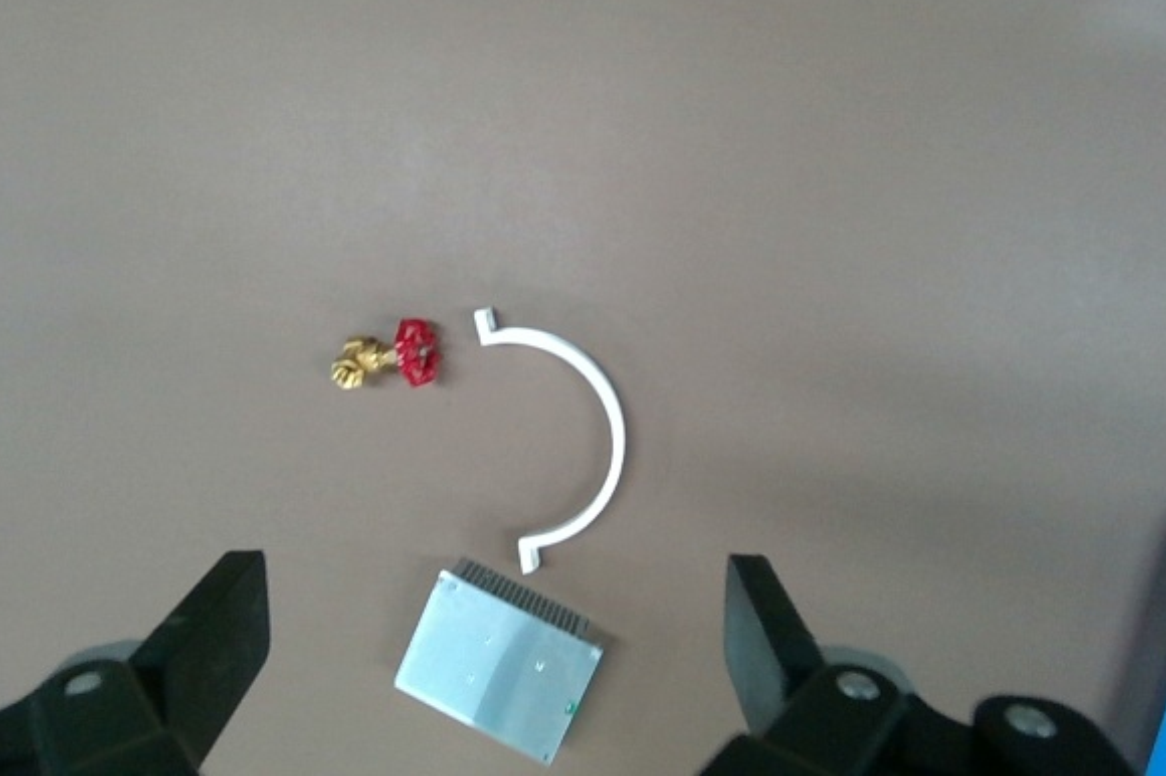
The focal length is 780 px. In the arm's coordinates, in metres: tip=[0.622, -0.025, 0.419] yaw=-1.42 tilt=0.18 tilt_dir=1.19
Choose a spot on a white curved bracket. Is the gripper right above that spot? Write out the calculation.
White curved bracket: pixel (618, 435)
Going straight down, the gripper lands at: (619, 384)
Offset right in the image ≈ 0.000 m
Offset up in the image ≈ -0.035 m
Image right, in the arm's axes = (cos(yaw), sin(yaw)) = (cos(-1.42), sin(-1.42)) = (0.150, -0.989)
Image up, in the arm's axes = (-sin(yaw), cos(yaw)) = (0.989, 0.150)
Move = offset right · image right + offset up · image up = 0.000 · (0.150, -0.989) + (-0.035) · (0.989, 0.150) = (-0.035, -0.005) m
New position = tip + move = (0.622, -0.025) + (-0.035, -0.005) = (0.587, -0.030) m
Length of the move = √((-0.035)² + (-0.005)²) = 0.035 m
Lined up (within 0.02 m)? 0.035 ≥ 0.02, so no
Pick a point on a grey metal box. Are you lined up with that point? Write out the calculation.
Grey metal box: pixel (499, 664)
Going straight down, the gripper lands at: (619, 384)
Offset right in the image ≈ -0.089 m
Offset up in the image ≈ -0.201 m
Image right, in the arm's axes = (cos(yaw), sin(yaw)) = (cos(-1.42), sin(-1.42)) = (0.150, -0.989)
Image up, in the arm's axes = (-sin(yaw), cos(yaw)) = (0.989, 0.150)
Move = offset right · image right + offset up · image up = -0.089 · (0.150, -0.989) + (-0.201) · (0.989, 0.150) = (-0.212, 0.058) m
New position = tip + move = (0.622, -0.025) + (-0.212, 0.058) = (0.410, 0.033) m
Length of the move = √((-0.212)² + 0.058²) = 0.220 m
Lined up (within 0.02 m)? 0.220 ≥ 0.02, so no
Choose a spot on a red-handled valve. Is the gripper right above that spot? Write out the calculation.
Red-handled valve: pixel (391, 356)
Going straight down, the gripper lands at: (619, 384)
Offset right in the image ≈ -0.168 m
Offset up in the image ≈ 0.024 m
Image right, in the arm's axes = (cos(yaw), sin(yaw)) = (cos(-1.42), sin(-1.42)) = (0.150, -0.989)
Image up, in the arm's axes = (-sin(yaw), cos(yaw)) = (0.989, 0.150)
Move = offset right · image right + offset up · image up = -0.168 · (0.150, -0.989) + 0.024 · (0.989, 0.150) = (-0.001, 0.170) m
New position = tip + move = (0.622, -0.025) + (-0.001, 0.170) = (0.621, 0.145) m
Length of the move = √((-0.001)² + 0.170²) = 0.170 m
Lined up (within 0.02 m)? 0.170 ≥ 0.02, so no
